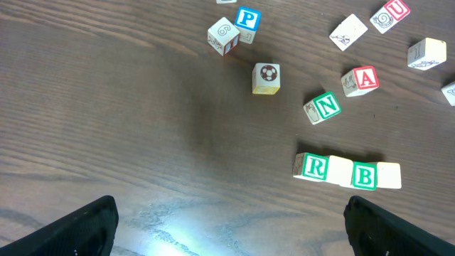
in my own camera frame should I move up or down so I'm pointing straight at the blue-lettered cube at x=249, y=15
I'd say up.
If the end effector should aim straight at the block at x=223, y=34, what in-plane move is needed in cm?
Correction is 0.7 cm to the left and 5.1 cm up.
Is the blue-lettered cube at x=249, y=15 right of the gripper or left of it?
Hmm, right.
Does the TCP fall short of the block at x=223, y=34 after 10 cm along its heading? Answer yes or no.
yes
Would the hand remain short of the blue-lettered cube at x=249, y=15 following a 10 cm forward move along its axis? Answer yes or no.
yes
